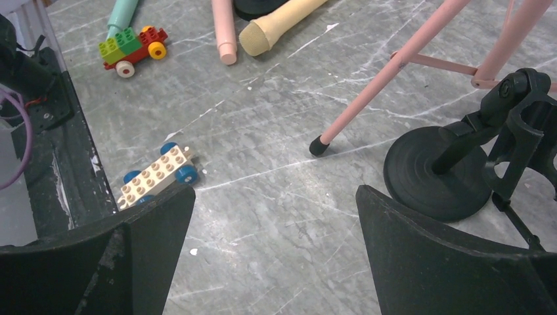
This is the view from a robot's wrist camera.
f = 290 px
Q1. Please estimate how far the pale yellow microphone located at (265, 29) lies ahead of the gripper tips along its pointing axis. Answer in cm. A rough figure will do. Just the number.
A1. 33

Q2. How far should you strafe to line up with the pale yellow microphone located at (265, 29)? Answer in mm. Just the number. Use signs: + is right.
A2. -22

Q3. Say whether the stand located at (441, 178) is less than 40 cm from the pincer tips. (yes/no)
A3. yes

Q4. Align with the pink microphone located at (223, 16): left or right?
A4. left

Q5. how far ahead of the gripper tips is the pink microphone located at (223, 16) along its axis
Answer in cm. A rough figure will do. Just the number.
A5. 39

